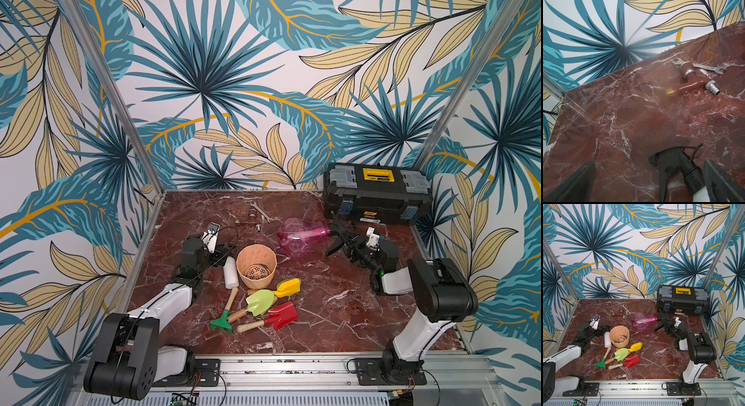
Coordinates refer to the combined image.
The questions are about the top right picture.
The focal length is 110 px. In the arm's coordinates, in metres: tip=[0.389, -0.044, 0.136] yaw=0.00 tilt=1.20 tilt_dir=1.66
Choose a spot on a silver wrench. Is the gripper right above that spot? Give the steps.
Silver wrench: at (705, 67)
Spot straight below the gripper: (665, 183)
Gap right in the picture ~ 0.137 m
Gap up in the picture ~ 0.244 m
Picture right, in the arm's axes = (cos(yaw), sin(yaw)) = (cos(0.00), sin(0.00)) = (1.000, 0.000)
Picture up, in the arm's axes = (-sin(yaw), cos(yaw)) = (0.000, 1.000)
Move = gap right * picture right + gap up * picture up = 0.137 * (1.000, 0.000) + 0.244 * (0.000, 1.000) = (0.137, 0.244) m
New position = tip + move = (0.389, -0.044) + (0.137, 0.244) = (0.526, 0.200) m
Distance to move = sqrt(0.137**2 + 0.244**2) = 0.280 m
Lined up (within 0.02 m)? 0.280 >= 0.02, so no
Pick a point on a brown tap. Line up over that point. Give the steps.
Brown tap: at (690, 82)
Spot straight below the gripper: (665, 183)
Gap right in the picture ~ 0.080 m
Gap up in the picture ~ 0.185 m
Picture right, in the arm's axes = (cos(yaw), sin(yaw)) = (cos(0.00), sin(0.00)) = (1.000, 0.000)
Picture up, in the arm's axes = (-sin(yaw), cos(yaw)) = (0.000, 1.000)
Move = gap right * picture right + gap up * picture up = 0.080 * (1.000, 0.000) + 0.185 * (0.000, 1.000) = (0.080, 0.185) m
New position = tip + move = (0.389, -0.044) + (0.080, 0.185) = (0.469, 0.141) m
Distance to move = sqrt(0.080**2 + 0.185**2) = 0.202 m
Lined up to begin with (within 0.02 m)? 0.202 >= 0.02, so no
